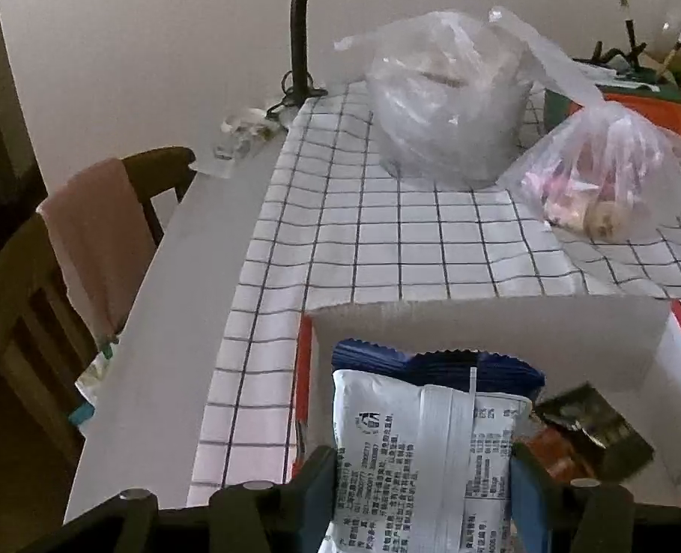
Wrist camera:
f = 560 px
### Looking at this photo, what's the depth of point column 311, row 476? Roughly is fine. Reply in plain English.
Looking through the camera, point column 311, row 476 is about 12 centimeters away.

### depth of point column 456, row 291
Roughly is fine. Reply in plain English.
Point column 456, row 291 sits 56 centimeters from the camera.

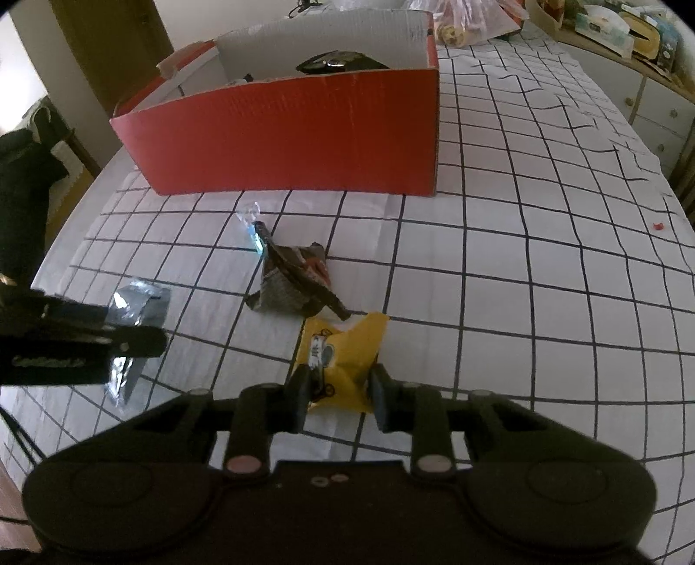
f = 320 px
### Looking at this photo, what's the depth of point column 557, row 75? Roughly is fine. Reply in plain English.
Looking through the camera, point column 557, row 75 is about 36 centimeters away.

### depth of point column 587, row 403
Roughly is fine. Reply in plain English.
Point column 587, row 403 sits 15 centimeters from the camera.

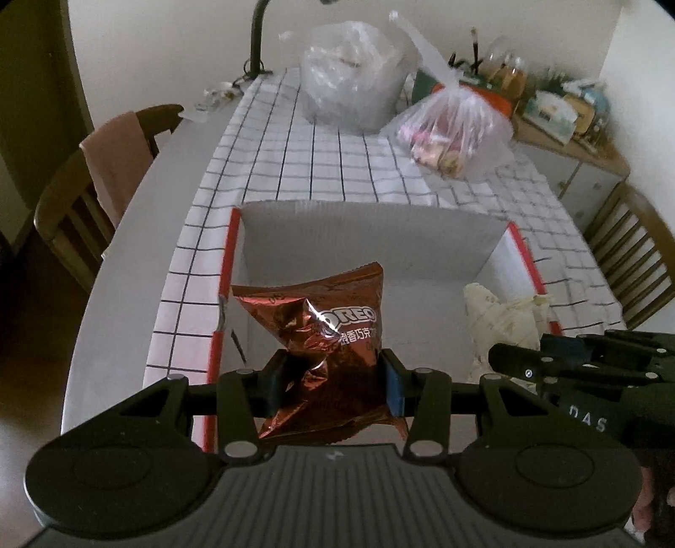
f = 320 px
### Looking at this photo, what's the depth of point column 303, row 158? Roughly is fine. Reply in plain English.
Looking through the camera, point column 303, row 158 is about 50 centimeters away.

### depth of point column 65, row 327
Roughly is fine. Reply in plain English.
Point column 65, row 327 sits 106 centimeters from the camera.

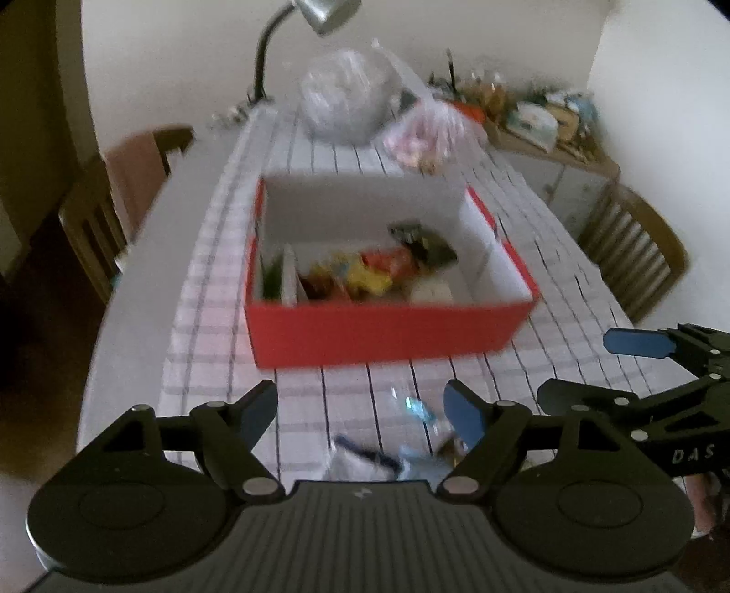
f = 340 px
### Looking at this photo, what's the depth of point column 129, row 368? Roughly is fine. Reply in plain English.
Looking through the camera, point column 129, row 368 is about 31 centimeters away.

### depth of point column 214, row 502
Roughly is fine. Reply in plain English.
Point column 214, row 502 sits 5 centimeters from the camera.

